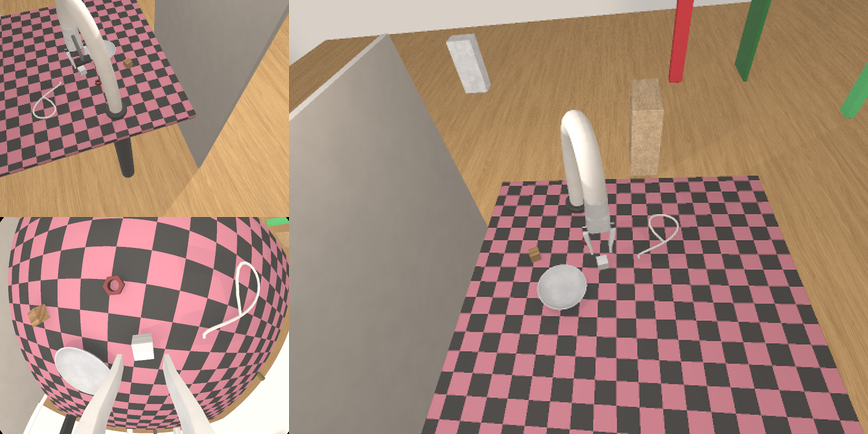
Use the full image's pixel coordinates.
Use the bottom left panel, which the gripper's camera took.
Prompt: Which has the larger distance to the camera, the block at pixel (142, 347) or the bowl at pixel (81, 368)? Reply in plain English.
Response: It's the bowl.

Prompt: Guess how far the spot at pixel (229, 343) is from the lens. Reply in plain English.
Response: Approximately 196 millimetres.

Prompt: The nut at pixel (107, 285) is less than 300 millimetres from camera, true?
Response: Yes

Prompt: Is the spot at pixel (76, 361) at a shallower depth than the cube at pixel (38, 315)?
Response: No

